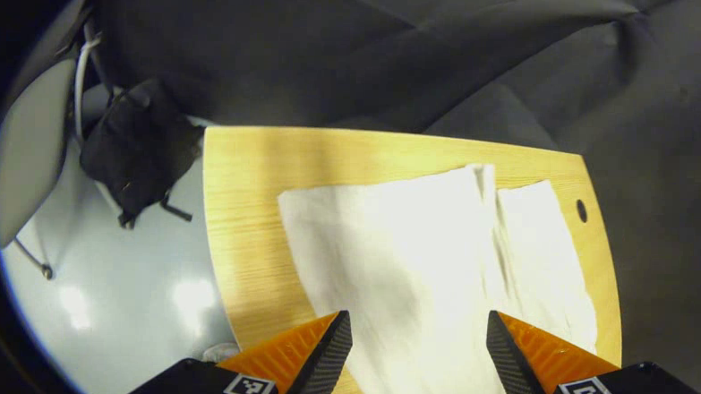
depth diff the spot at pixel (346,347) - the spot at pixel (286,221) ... -86 mm
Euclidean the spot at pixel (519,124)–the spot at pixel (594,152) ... 214 mm
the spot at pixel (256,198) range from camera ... 214 mm
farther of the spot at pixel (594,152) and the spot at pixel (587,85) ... the spot at pixel (594,152)
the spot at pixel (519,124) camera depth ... 603 mm
